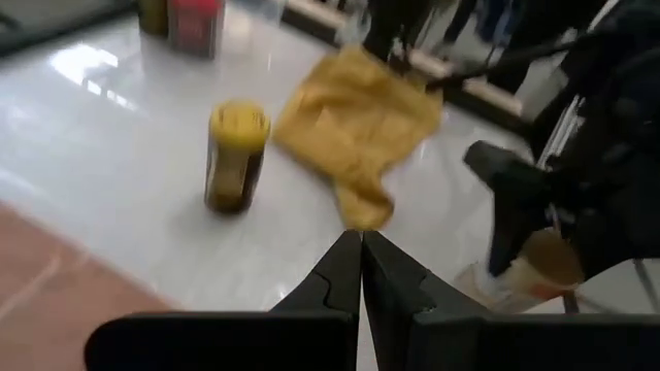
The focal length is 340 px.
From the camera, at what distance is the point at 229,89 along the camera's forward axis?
475mm

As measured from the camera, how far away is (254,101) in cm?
47.3

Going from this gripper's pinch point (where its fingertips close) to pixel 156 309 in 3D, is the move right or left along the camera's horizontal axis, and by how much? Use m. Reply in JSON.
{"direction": "left", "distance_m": 0.148}

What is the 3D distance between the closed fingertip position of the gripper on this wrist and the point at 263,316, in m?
0.077

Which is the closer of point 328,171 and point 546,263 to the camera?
point 546,263

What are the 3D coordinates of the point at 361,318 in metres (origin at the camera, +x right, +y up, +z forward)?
(0.027, -0.122, 0.311)

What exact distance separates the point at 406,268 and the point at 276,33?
64.3 centimetres

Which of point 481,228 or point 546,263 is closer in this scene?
point 546,263

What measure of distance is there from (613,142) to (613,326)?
23.9 cm

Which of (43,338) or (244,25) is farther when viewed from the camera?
(244,25)

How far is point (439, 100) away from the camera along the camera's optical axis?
64.6 centimetres

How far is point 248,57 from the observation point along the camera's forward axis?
54.3 centimetres

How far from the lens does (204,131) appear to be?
0.405m

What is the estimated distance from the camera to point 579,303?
41.5cm

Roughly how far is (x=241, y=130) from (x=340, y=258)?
0.209 meters

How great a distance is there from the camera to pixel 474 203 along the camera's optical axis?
1.573ft

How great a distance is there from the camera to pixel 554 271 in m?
0.252

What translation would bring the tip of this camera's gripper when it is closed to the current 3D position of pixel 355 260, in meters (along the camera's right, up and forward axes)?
(-0.004, 0.002, -0.029)

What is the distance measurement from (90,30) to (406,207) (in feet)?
1.639

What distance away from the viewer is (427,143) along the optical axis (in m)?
0.543

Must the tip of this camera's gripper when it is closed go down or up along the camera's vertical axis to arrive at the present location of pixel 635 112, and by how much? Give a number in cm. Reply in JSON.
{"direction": "up", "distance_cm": 6.6}

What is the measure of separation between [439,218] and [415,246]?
6.8 centimetres

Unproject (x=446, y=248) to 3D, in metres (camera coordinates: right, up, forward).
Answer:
(0.138, -0.073, 0.403)

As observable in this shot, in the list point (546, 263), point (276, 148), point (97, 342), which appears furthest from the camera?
point (276, 148)

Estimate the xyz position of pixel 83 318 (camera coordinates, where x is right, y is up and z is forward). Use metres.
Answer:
(-0.181, -0.095, 0.241)

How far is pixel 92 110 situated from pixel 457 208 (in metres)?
0.465

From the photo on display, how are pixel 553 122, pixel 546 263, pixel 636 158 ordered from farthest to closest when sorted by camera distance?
1. pixel 553 122
2. pixel 546 263
3. pixel 636 158
